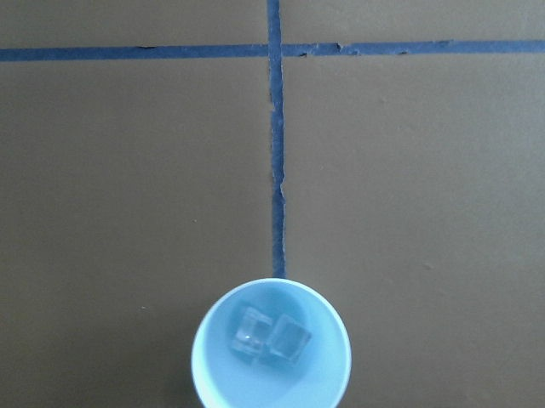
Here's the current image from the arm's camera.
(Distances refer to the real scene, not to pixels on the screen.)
Please give distance of pixel x=74, y=138 from pixel x=215, y=85. Answer in a sentence.
=> My estimate is 0.110 metres.
Camera distance of pixel x=8, y=63? Tell me briefly.
=> 0.291 metres.
Pixel x=479, y=129 is how far from the camera? Tell me briefly.
=> About 0.294 metres.
Distance of pixel x=479, y=129 relative to pixel x=8, y=63? Tell me briefly.
=> 0.355 metres
How far back from the lens is pixel x=123, y=354? Tell me briefly.
=> Approximately 0.271 metres.
What's the depth to pixel x=215, y=85? Tell me briefly.
=> 0.293 metres or so.
What distance separates pixel x=50, y=70 from pixel x=123, y=354? Tell me briefly.
=> Estimated: 0.213 metres.
Range to pixel x=74, y=138? Tell me briefly.
=> 0.286 metres from the camera.
